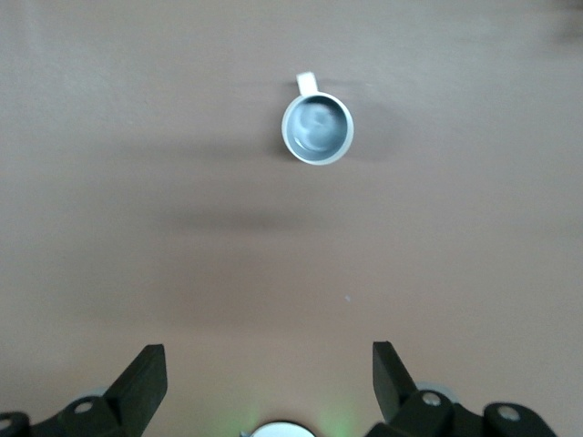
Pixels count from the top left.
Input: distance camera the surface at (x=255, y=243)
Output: roughly 569 mm
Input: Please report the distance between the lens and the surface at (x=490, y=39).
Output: roughly 448 mm
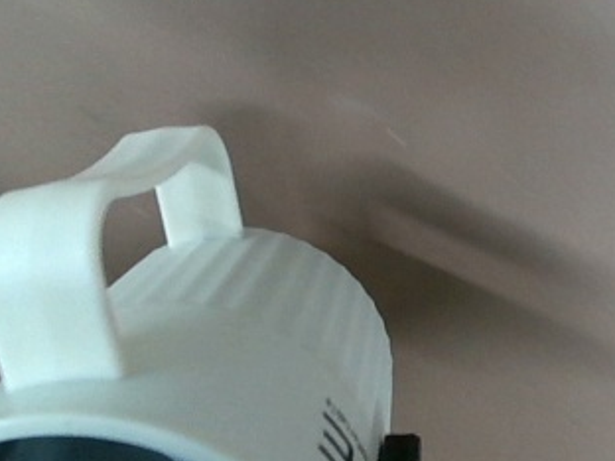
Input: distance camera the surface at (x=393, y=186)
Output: roughly 209 mm
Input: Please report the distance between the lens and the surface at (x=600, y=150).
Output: roughly 188 mm
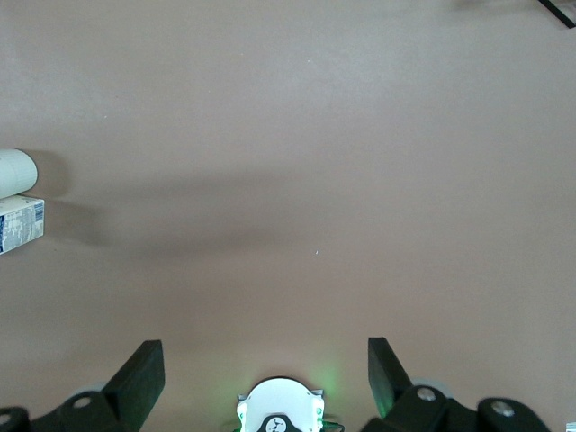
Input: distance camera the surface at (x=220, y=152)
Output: roughly 603 mm
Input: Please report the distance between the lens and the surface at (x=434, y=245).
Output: roughly 652 mm
